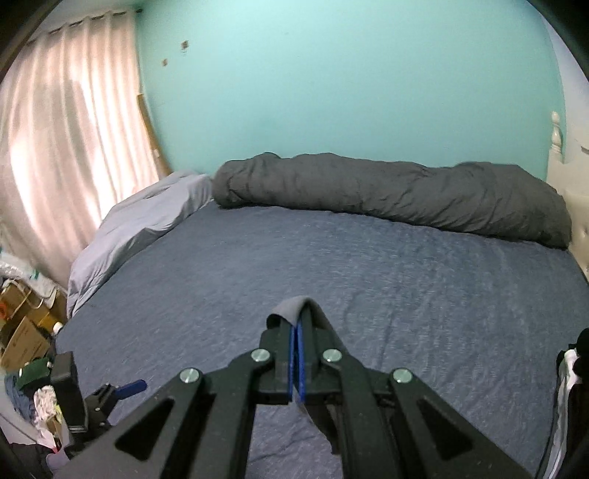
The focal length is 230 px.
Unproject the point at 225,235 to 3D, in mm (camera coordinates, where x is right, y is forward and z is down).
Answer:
(-320, 993, -83)

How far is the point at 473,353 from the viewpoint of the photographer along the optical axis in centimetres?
37.4

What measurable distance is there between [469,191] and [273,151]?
96.5 centimetres

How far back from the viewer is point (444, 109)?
0.678 m

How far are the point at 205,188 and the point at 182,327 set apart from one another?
0.961 m

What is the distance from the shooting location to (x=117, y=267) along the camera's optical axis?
89.2 cm

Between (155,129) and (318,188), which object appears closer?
(318,188)

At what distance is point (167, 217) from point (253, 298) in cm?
78.9

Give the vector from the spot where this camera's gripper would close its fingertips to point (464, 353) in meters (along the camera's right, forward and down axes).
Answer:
(0.380, 0.255, 0.190)

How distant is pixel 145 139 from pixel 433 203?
6.066 feet

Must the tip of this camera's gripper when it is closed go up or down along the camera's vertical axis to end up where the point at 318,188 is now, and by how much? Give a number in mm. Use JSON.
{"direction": "up", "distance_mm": 313}

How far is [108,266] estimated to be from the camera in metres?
0.840

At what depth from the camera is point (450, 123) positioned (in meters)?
0.701

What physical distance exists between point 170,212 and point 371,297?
1098 mm

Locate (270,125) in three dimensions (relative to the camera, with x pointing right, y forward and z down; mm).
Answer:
(-137, 1057, -667)

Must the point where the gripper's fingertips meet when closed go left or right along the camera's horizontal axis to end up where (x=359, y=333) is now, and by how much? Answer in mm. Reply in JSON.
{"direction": "right", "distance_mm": 147}

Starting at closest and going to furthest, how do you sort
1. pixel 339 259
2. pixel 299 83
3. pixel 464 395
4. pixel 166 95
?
pixel 464 395 < pixel 339 259 < pixel 299 83 < pixel 166 95

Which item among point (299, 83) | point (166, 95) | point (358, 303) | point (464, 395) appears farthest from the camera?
point (166, 95)

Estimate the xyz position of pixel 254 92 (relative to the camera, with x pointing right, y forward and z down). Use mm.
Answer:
(-216, 963, -834)

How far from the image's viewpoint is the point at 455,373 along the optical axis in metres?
0.355

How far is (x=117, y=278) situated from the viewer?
872 mm

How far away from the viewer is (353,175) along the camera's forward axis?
0.892 meters

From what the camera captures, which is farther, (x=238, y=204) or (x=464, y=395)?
(x=238, y=204)

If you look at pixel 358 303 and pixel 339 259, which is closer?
pixel 358 303

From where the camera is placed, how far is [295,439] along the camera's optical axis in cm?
33.3

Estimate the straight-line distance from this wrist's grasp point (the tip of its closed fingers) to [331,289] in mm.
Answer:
519

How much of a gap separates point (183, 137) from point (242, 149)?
20.08 inches
